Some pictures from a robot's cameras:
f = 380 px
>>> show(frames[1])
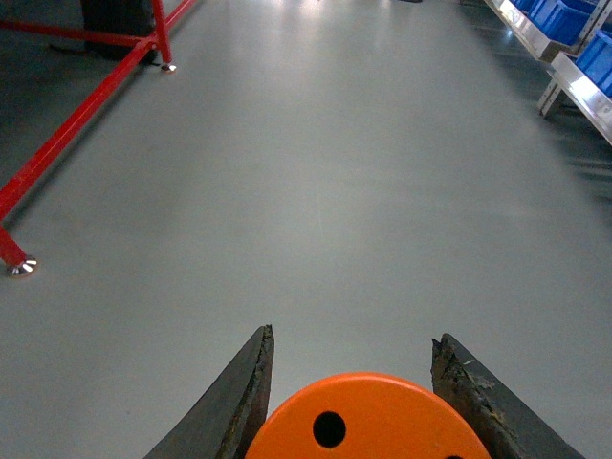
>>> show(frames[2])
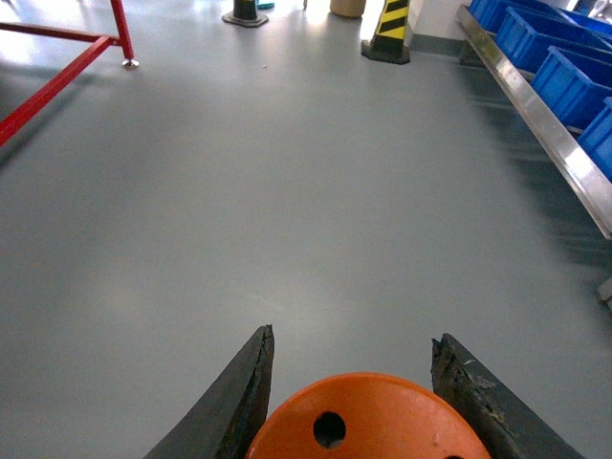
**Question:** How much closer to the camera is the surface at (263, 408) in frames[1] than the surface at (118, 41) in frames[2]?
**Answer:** 1.982 metres

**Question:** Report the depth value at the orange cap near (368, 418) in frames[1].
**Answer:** About 0.066 metres

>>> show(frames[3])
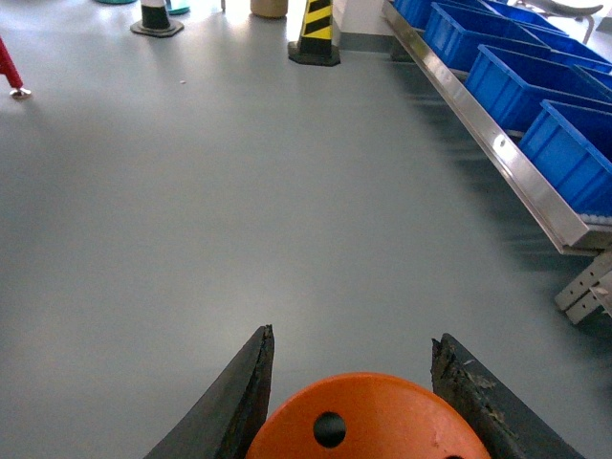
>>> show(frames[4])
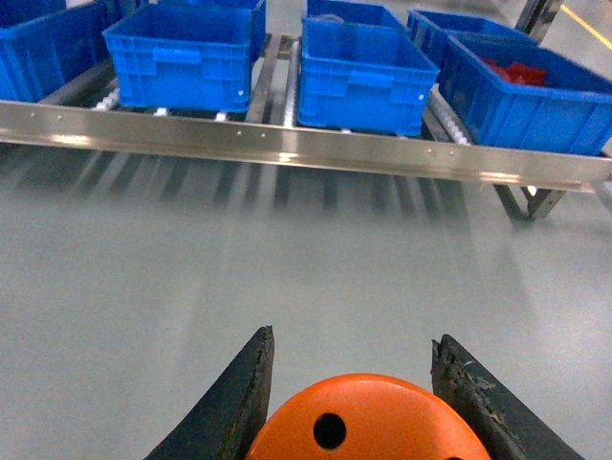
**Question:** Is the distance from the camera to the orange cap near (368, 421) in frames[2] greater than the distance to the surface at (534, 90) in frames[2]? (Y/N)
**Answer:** N

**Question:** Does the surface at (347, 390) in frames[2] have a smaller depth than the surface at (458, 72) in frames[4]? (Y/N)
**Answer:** Y

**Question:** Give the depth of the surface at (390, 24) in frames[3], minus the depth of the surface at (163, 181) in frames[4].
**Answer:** 0.973 metres

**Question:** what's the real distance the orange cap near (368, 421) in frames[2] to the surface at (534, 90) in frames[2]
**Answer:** About 2.003 metres

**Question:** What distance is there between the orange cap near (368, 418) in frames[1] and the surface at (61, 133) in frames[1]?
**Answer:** About 1.690 metres

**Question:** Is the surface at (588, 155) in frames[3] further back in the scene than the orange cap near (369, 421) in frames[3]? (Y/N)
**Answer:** Y

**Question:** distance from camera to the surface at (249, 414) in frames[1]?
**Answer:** About 0.061 metres

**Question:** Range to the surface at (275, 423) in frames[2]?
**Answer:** About 0.071 metres

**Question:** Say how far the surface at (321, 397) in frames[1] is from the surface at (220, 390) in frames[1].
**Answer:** About 0.022 metres

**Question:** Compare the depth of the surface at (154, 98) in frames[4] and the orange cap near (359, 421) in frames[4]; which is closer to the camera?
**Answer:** The orange cap near (359, 421) in frames[4]

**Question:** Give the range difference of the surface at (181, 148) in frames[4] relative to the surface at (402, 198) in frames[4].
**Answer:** About -0.406 metres

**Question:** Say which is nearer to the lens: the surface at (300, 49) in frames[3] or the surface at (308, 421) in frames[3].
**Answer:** The surface at (308, 421) in frames[3]

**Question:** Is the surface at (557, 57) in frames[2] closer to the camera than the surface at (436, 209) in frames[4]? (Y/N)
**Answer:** N

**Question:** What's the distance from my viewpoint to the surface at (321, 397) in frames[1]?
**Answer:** About 0.067 metres

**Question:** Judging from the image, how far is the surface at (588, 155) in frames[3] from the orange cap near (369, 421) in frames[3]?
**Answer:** About 1.310 metres

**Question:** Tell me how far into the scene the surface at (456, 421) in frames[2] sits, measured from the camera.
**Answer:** About 0.067 metres

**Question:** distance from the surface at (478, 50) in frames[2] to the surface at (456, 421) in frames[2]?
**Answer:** About 2.513 metres

